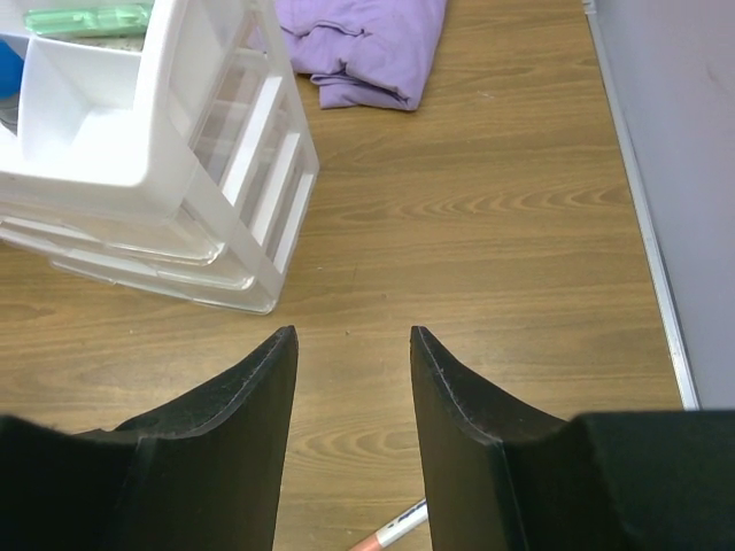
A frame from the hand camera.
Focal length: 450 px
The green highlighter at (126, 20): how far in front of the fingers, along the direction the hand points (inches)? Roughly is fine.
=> 7 inches
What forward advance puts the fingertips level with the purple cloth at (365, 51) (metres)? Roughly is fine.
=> 0.39 metres
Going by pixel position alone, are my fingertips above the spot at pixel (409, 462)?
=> yes
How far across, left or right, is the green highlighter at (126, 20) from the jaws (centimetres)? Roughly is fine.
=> left by 12 centimetres
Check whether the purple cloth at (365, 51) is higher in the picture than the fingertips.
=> yes
